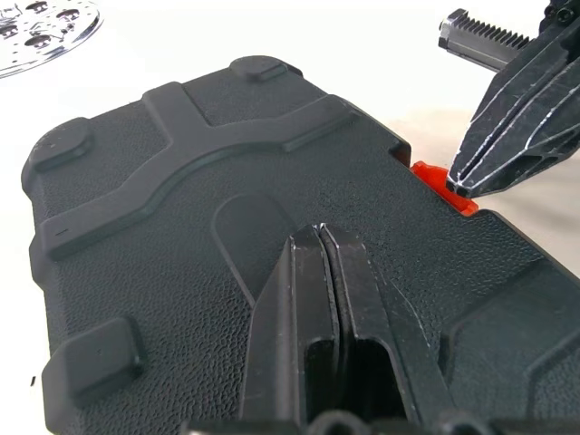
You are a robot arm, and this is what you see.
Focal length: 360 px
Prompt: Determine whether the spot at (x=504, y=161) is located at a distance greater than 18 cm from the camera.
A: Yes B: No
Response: B

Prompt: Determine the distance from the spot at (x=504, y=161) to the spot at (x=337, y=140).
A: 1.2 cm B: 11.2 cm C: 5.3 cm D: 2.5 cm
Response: C

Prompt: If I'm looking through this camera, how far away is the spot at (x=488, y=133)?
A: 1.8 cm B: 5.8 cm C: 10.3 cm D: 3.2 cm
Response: C

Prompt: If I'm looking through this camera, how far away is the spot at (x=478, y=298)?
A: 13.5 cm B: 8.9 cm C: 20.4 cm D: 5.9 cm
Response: B

